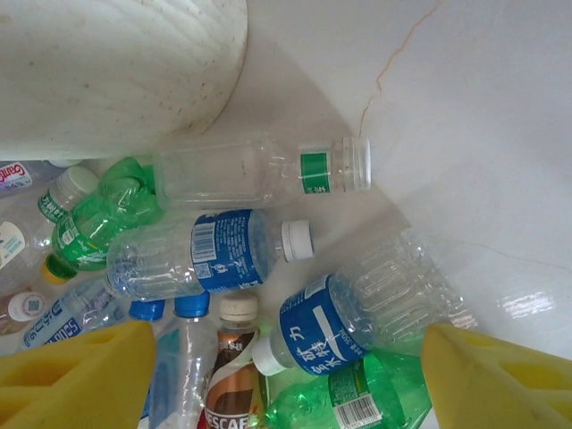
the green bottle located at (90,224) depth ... 0.301 meters.
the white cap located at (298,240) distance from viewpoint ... 0.262 meters.
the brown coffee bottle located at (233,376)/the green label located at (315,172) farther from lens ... The brown coffee bottle.
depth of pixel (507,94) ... 0.243 meters.
